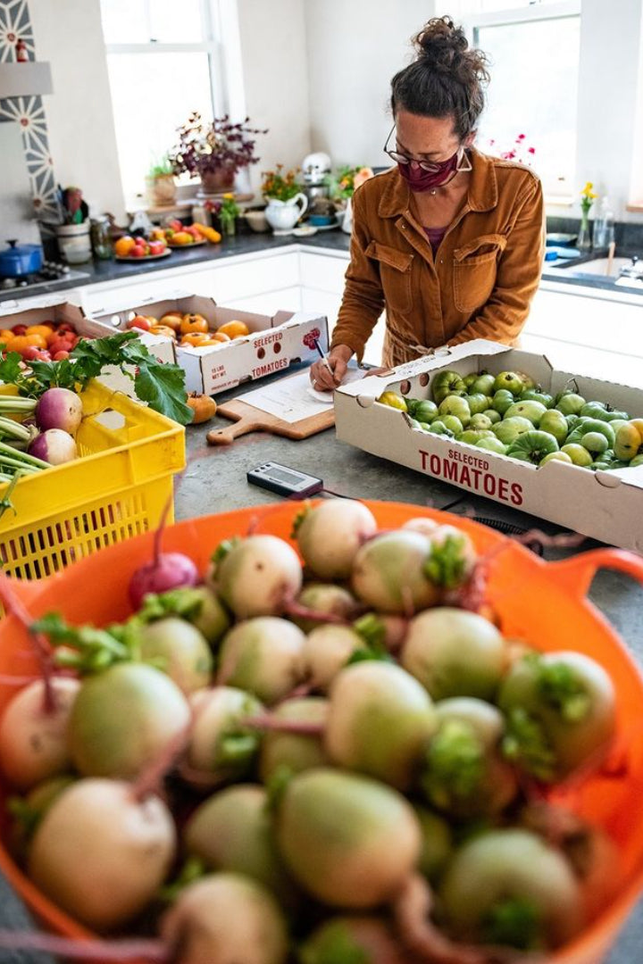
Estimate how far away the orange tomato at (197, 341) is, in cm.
226.0
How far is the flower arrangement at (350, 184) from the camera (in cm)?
449.2
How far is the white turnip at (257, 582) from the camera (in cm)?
78.8
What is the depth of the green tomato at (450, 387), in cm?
179.3
